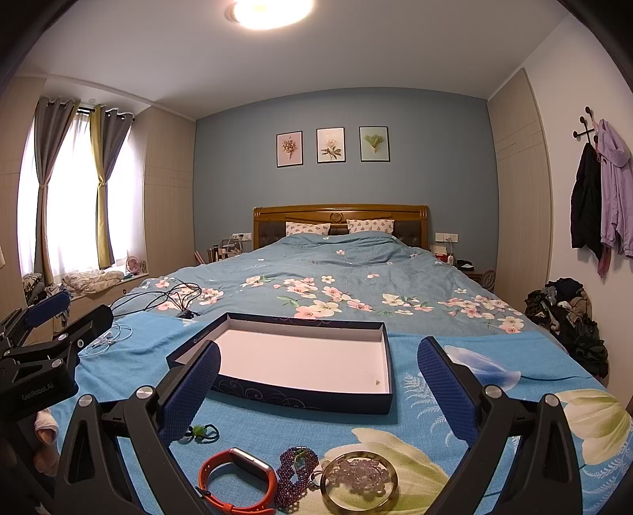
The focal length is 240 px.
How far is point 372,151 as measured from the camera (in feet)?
7.219

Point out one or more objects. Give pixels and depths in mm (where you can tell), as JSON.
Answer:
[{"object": "green hair tie", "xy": [203, 432]}, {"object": "purple bead bracelet", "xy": [295, 477]}, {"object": "empty dark-blue box", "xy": [301, 400], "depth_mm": 243}, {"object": "bangle", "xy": [358, 481]}, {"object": "orange wristband", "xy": [237, 481]}]

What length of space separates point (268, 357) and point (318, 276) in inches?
29.13

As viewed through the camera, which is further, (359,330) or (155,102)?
(155,102)

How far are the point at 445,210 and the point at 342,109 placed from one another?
151.4cm

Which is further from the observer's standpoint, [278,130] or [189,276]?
[278,130]

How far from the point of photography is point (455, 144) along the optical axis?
6.482 feet

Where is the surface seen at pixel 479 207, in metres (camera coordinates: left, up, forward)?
(-1.694, 0.701, 2.066)

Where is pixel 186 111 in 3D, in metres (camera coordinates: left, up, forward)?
(1.624, 2.020, 2.188)

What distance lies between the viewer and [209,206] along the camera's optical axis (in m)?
2.720

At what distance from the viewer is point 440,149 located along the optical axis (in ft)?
6.665

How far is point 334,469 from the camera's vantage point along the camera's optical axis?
16.1 centimetres

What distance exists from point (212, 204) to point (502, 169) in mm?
3342

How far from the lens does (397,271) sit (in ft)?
4.255

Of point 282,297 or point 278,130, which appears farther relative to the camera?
point 278,130

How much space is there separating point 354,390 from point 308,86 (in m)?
2.822

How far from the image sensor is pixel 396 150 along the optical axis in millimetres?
2143

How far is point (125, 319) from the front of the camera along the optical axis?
0.451 metres
